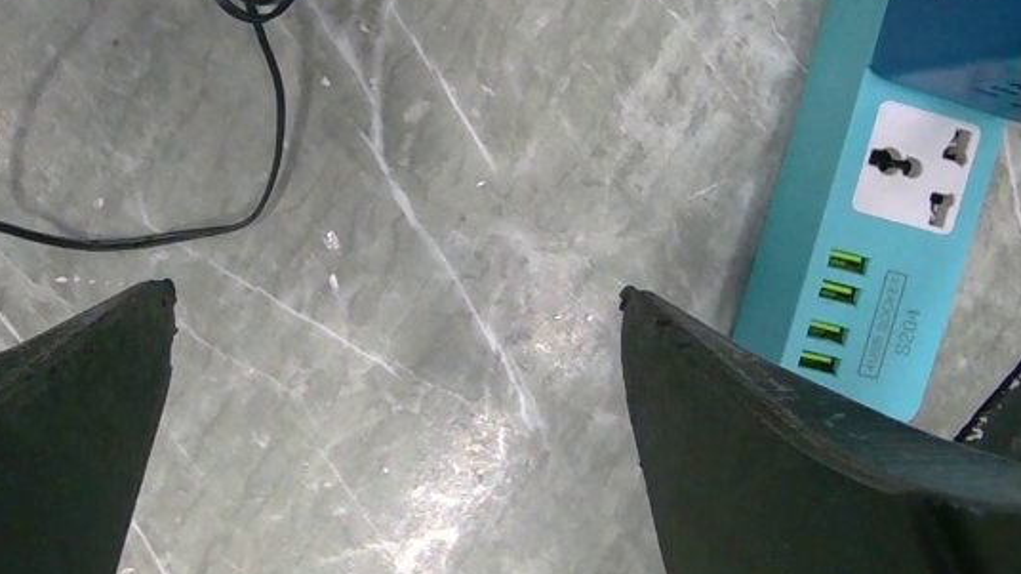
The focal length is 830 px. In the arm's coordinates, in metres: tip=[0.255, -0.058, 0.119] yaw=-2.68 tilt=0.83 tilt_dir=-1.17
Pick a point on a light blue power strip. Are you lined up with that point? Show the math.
Light blue power strip: at (854, 275)
Going straight down, the gripper lands at: (384, 239)
Offset right in the image: about 0.139 m
Offset up in the image: about -0.008 m
Image right, in the arm's axes = (cos(yaw), sin(yaw)) = (cos(-2.68), sin(-2.68)) = (-0.895, -0.445)
Image up, in the arm's axes = (-sin(yaw), cos(yaw)) = (0.445, -0.895)
Move = offset right * image right + offset up * image up = 0.139 * (-0.895, -0.445) + (-0.008) * (0.445, -0.895) = (-0.128, -0.055) m
New position = tip + move = (0.255, -0.058) + (-0.128, -0.055) = (0.127, -0.113) m
Distance to move = sqrt((-0.128)^2 + (-0.055)^2) = 0.139 m
Lined up (within 0.02 m)? 0.139 >= 0.02, so no
